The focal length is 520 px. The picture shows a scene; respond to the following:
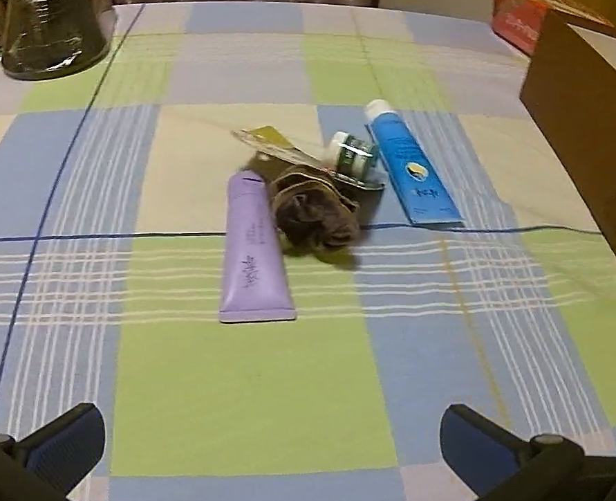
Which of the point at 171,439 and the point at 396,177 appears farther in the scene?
the point at 396,177

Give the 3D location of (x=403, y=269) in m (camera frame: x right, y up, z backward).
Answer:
(0.063, -0.012, -0.337)

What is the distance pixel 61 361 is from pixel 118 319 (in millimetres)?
43

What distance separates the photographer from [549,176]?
1.428 feet

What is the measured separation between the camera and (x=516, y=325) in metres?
0.312

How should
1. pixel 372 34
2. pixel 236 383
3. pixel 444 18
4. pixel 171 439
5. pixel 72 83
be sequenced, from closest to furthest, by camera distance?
1. pixel 171 439
2. pixel 236 383
3. pixel 72 83
4. pixel 372 34
5. pixel 444 18

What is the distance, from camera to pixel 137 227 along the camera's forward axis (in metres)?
0.339

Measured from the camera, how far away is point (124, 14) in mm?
593

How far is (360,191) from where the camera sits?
1.254 feet

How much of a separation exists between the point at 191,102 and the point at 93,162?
0.378 ft

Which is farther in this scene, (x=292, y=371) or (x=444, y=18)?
(x=444, y=18)

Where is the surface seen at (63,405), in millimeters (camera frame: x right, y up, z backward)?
(-129, -81, -242)

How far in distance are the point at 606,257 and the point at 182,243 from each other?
328 mm

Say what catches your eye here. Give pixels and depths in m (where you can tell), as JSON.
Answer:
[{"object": "checked tablecloth", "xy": [229, 389], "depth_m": 0.262}, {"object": "purple tube", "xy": [255, 250], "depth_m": 0.311}, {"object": "yellowish card", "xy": [267, 138]}, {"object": "blue tube", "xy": [409, 167], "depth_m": 0.388}, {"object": "dark dome-shaped container", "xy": [53, 29], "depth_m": 0.444}, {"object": "small green-and-white bottle", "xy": [354, 153], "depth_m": 0.361}]

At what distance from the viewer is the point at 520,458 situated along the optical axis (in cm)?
9.2

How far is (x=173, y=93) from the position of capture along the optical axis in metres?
0.463

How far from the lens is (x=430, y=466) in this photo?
0.793 feet

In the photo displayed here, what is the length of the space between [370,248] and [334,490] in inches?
6.63
